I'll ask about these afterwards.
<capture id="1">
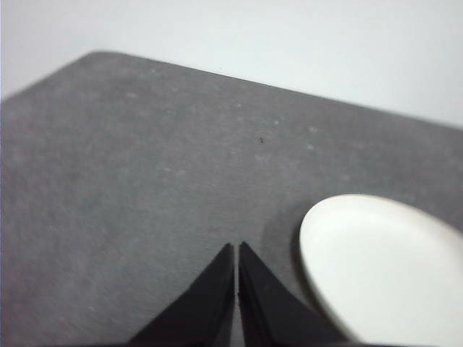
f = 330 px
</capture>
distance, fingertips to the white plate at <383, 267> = 0.234m
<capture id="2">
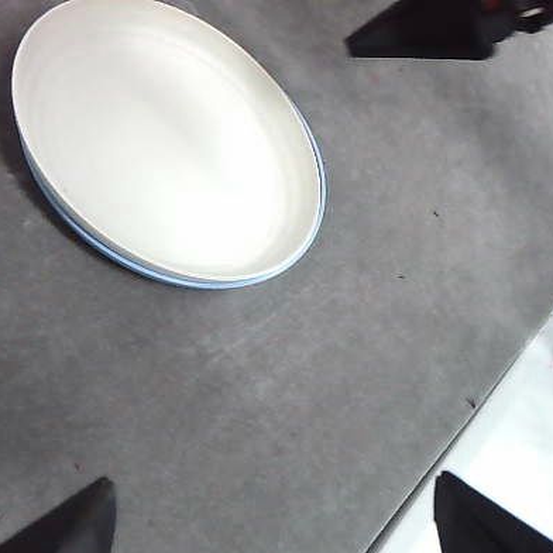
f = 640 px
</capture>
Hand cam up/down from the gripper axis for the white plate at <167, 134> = Up
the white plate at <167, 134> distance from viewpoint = 0.433m
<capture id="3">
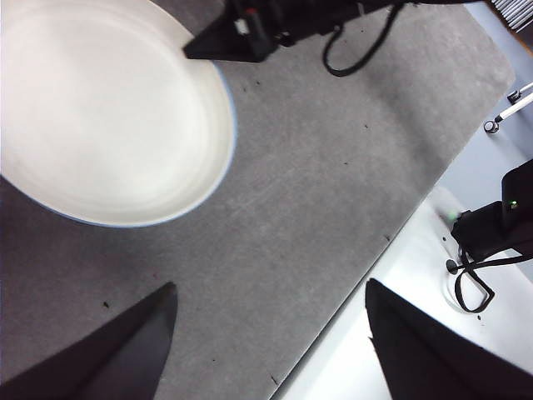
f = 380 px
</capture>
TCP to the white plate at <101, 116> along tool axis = 0.193m
